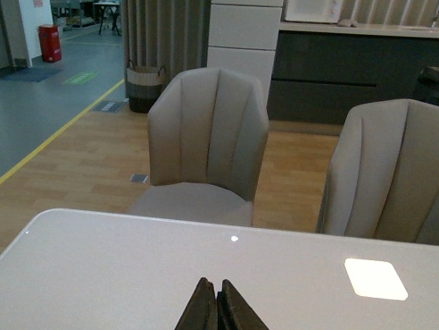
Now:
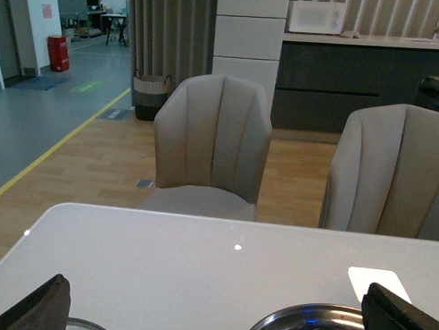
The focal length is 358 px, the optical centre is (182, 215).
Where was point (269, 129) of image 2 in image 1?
[265, 124]
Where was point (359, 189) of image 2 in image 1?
[358, 187]
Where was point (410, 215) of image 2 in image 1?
[411, 213]
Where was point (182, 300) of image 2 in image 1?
[176, 316]
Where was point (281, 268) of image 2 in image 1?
[280, 279]
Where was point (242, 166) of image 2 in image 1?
[238, 163]
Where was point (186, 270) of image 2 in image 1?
[181, 282]
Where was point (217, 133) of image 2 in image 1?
[212, 129]
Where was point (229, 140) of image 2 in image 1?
[225, 136]
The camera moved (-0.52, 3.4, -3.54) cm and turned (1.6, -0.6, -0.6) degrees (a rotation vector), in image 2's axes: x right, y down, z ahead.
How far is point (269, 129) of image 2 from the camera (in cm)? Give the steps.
Match in image 1: (265, 124)
Lens distortion: small
With the camera's turn undone = (265, 124) rotated by (-1.6, 0.6, 0.6) degrees = (269, 135)
Parallax in y = 135 - 129 = 6 px, too small to triangulate
Depth by eye ≈ 129.6 cm
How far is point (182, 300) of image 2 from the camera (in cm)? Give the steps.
Match in image 1: (176, 316)
Lens distortion: small
With the camera's turn undone = (176, 316) rotated by (-1.6, 0.6, 0.6) degrees = (179, 327)
Parallax in y = 327 - 300 = 27 px
Pixels from centre = 327 - 215 = 112 px
Depth = (focal length * move down - pixels from centre * move ahead) / parallax = (358 * 3.4 - 112 * (-3.54)) / 27 = (1217.2 - (-396.48)) / 27 = 1613.68 / 27 = 59.8 cm
